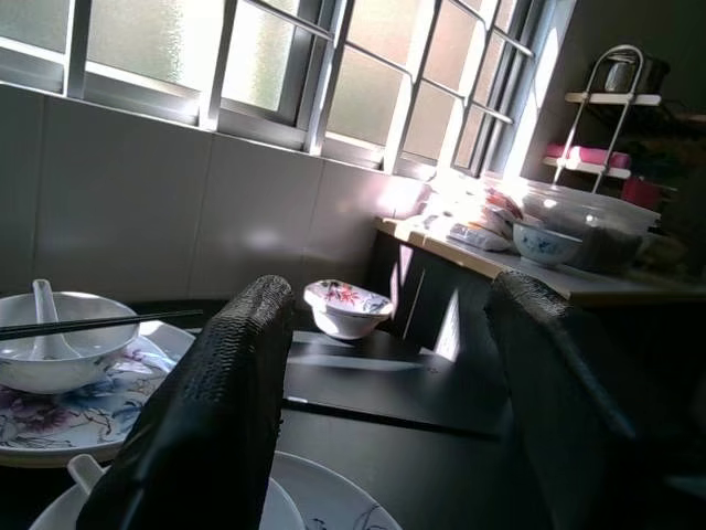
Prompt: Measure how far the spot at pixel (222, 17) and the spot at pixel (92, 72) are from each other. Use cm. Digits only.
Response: 19.2

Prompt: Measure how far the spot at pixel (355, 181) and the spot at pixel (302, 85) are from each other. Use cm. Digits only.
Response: 19.3

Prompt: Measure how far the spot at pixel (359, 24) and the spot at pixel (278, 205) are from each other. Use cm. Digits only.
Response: 37.9

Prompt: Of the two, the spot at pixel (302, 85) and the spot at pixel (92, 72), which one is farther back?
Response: spot at pixel (302, 85)

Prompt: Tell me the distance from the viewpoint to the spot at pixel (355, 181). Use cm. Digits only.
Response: 82.1

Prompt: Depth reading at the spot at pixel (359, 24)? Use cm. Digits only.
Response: 82.1

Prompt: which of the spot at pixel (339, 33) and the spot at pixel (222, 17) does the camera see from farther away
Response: spot at pixel (339, 33)

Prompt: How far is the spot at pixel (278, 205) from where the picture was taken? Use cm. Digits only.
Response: 73.4

